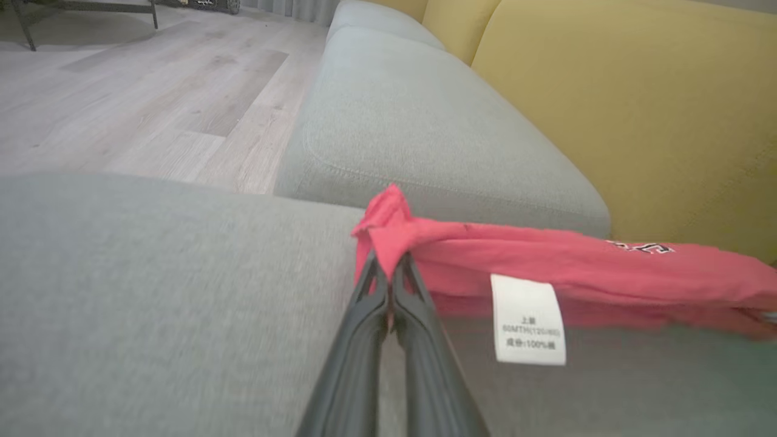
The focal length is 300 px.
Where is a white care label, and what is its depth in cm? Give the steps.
Pixel: (529, 318)
Edge pixels: (526, 280), (531, 364)
Size in pixels = sqrt((531 - 526)^2 + (364 - 280)^2) = 84 px
Physical size ≈ 3.1 cm
Depth = focal length * physical size / size in pixels = 300 * 3.1 / 84 = 11.1 cm
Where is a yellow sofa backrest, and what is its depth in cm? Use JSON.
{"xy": [637, 104], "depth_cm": 53.2}
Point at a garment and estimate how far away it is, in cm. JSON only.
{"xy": [546, 258], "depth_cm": 12.6}
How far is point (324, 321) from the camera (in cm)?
16.8
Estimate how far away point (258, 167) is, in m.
0.903
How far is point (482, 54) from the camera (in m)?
1.174
